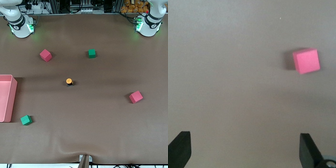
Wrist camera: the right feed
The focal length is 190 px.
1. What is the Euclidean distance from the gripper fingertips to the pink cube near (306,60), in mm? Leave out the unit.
408
